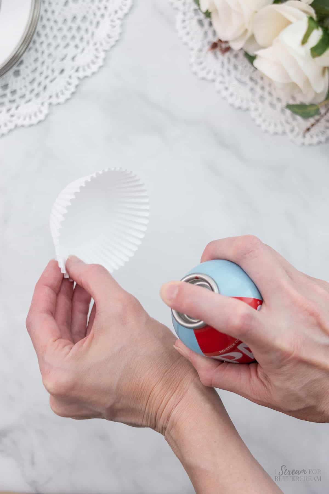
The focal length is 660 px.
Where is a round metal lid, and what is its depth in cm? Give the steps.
Location: (198, 282)
Endpoints: (185, 327), (204, 274)
Span in the image = √((204 − 185)² + (327 − 274)²) = 56 px
Physical span ≈ 3.3 cm
Distance = focal length × physical span ÷ span in the image = 660 × 3.3 ÷ 56 = 38.9 cm
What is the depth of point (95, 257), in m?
0.536
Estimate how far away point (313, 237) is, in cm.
57.8
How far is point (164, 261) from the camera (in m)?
0.574
